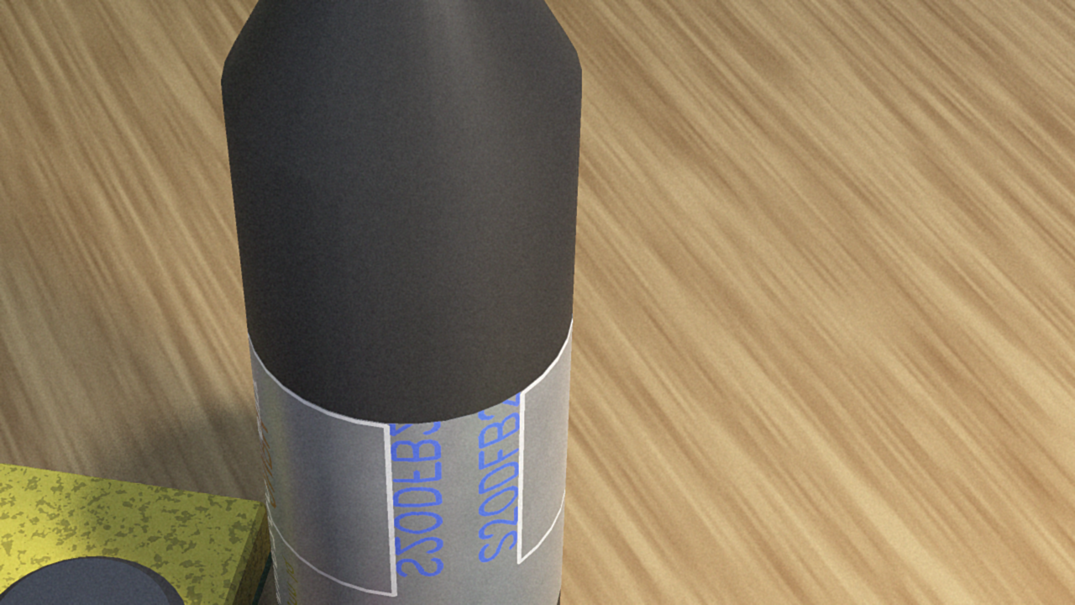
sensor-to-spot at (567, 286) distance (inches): 21.0
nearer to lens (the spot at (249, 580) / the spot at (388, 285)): spot at (388, 285)
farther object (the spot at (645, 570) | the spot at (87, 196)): spot at (87, 196)
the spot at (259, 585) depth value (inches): 26.6
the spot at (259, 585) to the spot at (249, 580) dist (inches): 0.7
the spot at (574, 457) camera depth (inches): 28.5
